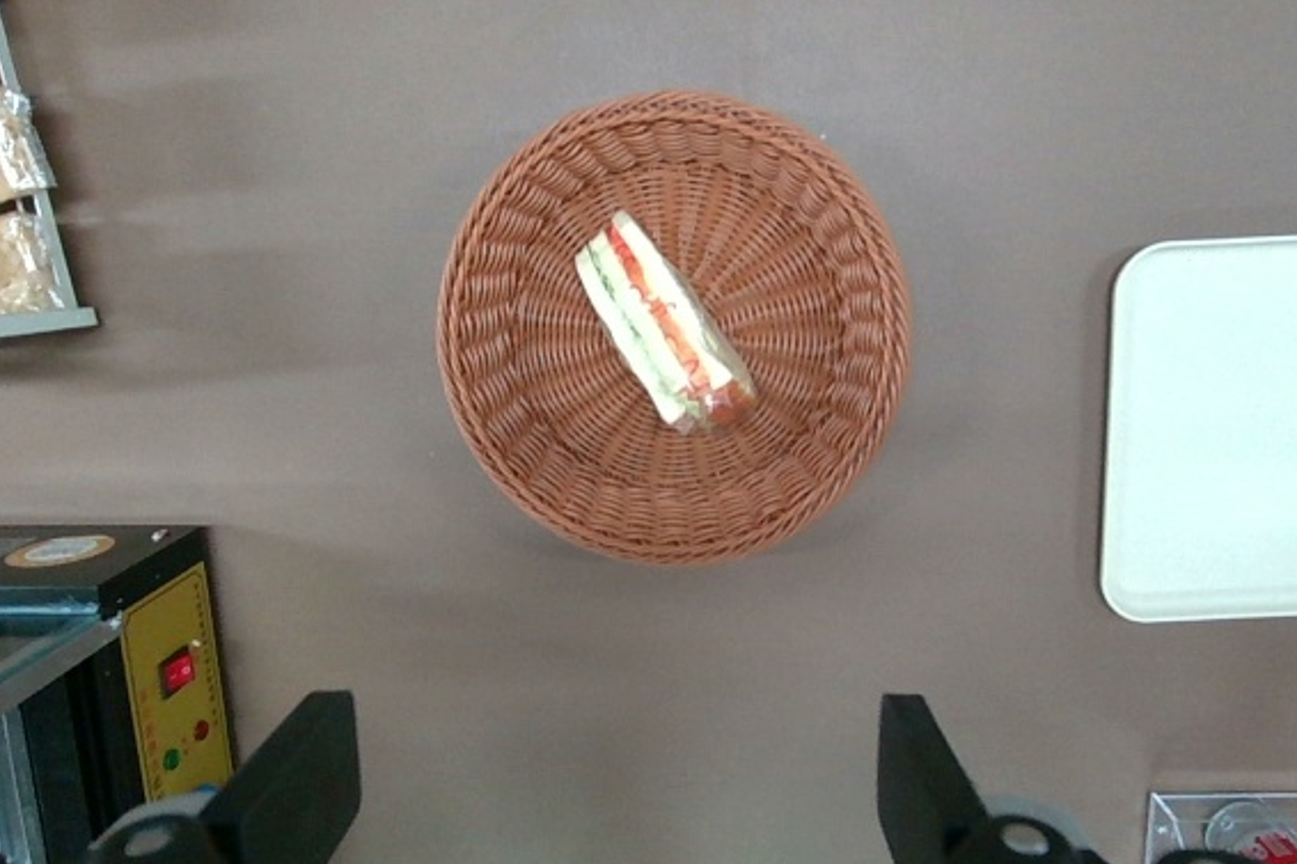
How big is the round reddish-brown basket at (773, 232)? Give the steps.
True size ≈ 29.2 cm
Edge pixels: (673, 92), (673, 562)
Size in pixels = 562 − 92 = 470 px
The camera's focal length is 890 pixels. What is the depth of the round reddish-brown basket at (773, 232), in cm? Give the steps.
Depth = focal length × true size / size in pixels = 890 × 29.2 / 470 = 55.3 cm
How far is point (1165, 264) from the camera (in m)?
0.585
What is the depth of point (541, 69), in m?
0.575
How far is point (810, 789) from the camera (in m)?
0.675
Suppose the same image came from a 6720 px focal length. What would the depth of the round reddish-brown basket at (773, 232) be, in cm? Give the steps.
Depth = focal length × true size / size in pixels = 6720 × 29.2 / 470 = 417.5 cm
